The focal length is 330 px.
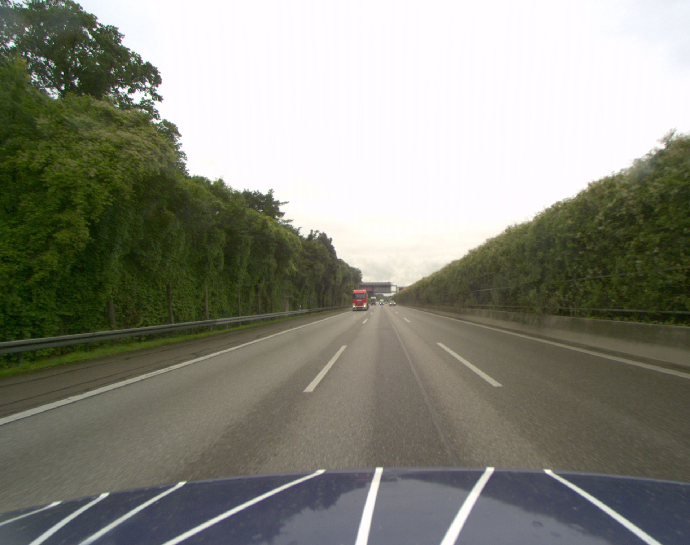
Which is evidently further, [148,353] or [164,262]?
[164,262]

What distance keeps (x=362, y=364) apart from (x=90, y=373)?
7.20 m

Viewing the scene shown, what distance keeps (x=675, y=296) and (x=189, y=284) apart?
2131 centimetres

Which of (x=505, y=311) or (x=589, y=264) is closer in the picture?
(x=589, y=264)

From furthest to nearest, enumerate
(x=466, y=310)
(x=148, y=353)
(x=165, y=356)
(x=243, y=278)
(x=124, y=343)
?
(x=243, y=278)
(x=466, y=310)
(x=124, y=343)
(x=148, y=353)
(x=165, y=356)

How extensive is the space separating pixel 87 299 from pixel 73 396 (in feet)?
26.5

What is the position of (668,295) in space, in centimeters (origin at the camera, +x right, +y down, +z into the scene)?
(753, 52, 682)

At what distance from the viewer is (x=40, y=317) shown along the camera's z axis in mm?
11987

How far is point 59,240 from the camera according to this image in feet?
37.6

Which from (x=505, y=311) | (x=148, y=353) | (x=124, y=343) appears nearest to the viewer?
(x=148, y=353)

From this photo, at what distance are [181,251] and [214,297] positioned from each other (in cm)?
588

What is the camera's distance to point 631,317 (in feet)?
27.1

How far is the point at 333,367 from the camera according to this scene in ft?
27.7

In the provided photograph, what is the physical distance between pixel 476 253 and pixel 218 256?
17263 millimetres

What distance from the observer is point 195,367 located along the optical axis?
9355mm

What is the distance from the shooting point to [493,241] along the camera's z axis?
19.6m

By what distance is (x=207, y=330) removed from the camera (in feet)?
70.4

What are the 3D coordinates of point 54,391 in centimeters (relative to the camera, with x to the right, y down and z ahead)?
(-587, 249, 723)

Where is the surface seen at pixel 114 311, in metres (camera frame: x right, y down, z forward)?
(-9.51, 1.71, 14.83)

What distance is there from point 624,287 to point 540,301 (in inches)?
194

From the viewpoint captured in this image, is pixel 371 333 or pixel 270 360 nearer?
pixel 270 360

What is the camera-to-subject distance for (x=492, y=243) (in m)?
19.5

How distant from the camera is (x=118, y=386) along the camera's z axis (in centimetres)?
751
